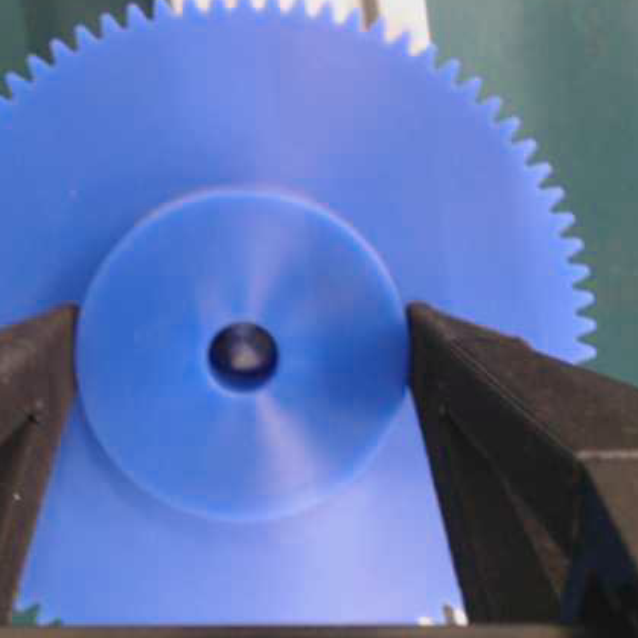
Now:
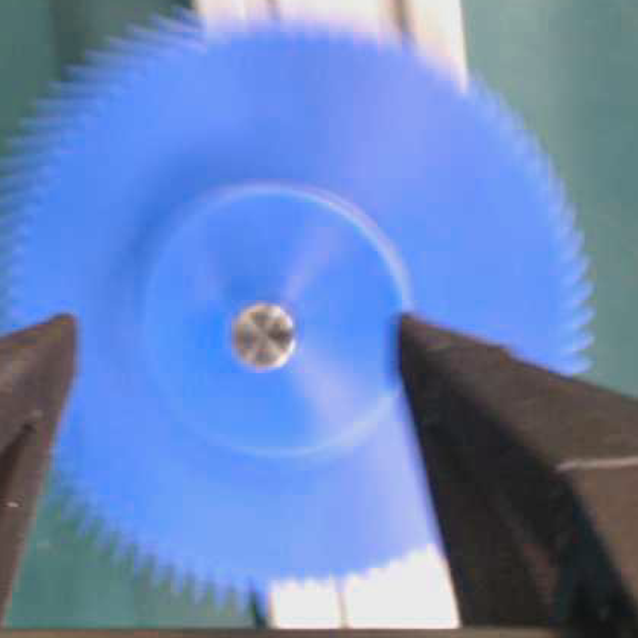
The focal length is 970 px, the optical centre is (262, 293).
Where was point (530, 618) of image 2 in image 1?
on the gripper
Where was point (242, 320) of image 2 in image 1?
moved
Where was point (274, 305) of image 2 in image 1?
moved
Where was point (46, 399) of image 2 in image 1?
on the gripper
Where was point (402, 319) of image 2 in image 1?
moved
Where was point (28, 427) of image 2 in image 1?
on the gripper
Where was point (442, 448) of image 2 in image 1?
on the gripper
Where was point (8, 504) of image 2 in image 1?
on the gripper
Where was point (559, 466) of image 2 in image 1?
on the gripper
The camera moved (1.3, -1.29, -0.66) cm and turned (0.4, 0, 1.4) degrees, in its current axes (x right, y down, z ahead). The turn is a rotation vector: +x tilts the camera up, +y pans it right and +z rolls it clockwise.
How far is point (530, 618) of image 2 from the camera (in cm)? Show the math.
In image 1: it moves with the camera, so can't triangulate
Depth by eye ≈ 11.9 cm
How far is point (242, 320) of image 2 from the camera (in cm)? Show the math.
In image 1: it moved, so can't triangulate
Depth by eye ≈ 20.1 cm
